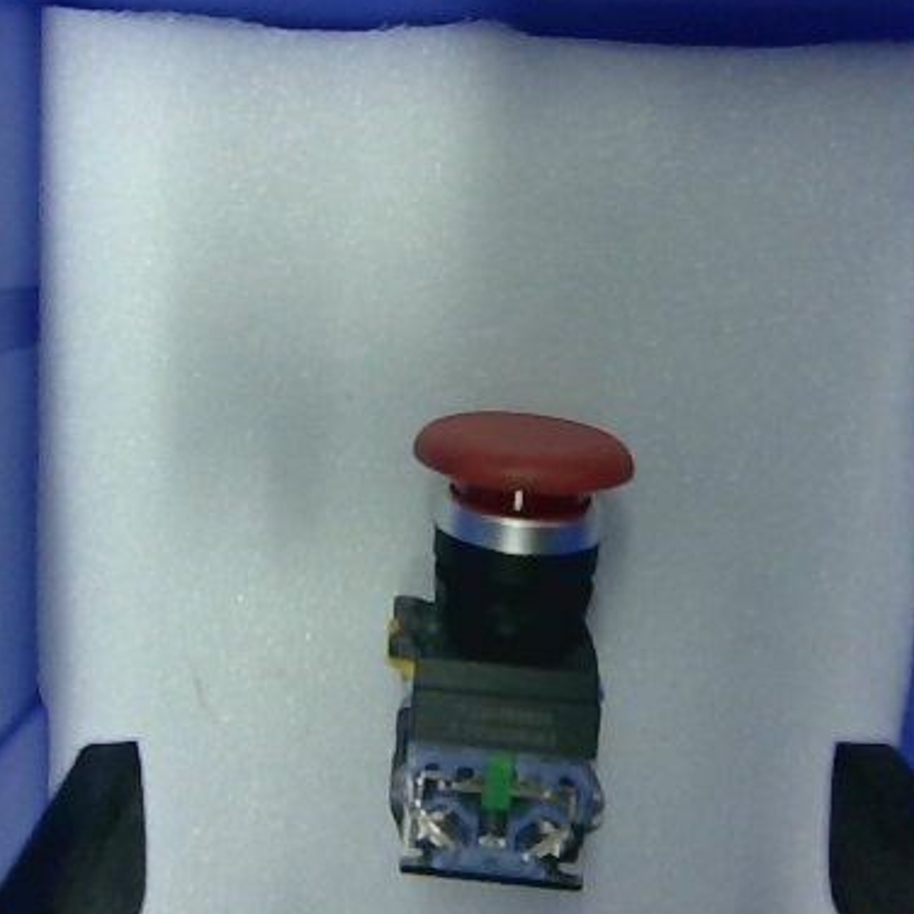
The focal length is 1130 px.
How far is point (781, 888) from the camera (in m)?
0.226
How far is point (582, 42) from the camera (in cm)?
21.0
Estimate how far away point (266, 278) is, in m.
0.217
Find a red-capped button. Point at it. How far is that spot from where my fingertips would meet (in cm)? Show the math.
Where the fingertips would meet: at (497, 766), depth ≈ 16.0 cm
Red-capped button: at (514, 465), depth ≈ 18.5 cm
Forward = object depth - fingertip depth = 18.5 - 16.0 = 2.5 cm
Right of the fingertips ≈ 0.5 cm
Down from the fingertips ≈ -4.0 cm
Distance = sqrt(forward^2 + right^2 + down^2) = sqrt(2.5^2 + 0.5^2 + (-4.0)^2) = 4.7 cm
